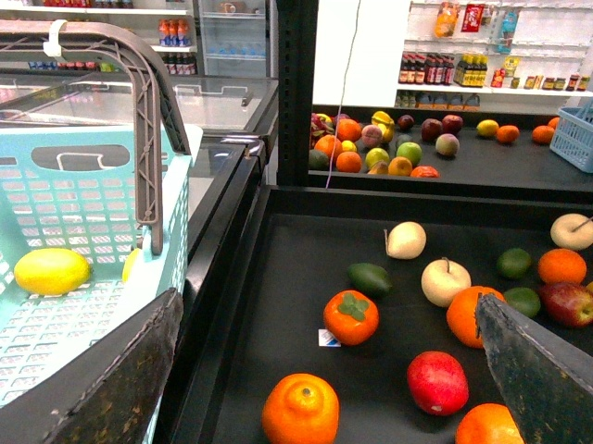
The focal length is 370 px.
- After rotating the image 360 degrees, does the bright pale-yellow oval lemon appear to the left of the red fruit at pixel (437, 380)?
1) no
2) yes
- 2
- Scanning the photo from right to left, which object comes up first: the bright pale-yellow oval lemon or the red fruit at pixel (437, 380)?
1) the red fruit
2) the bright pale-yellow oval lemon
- 1
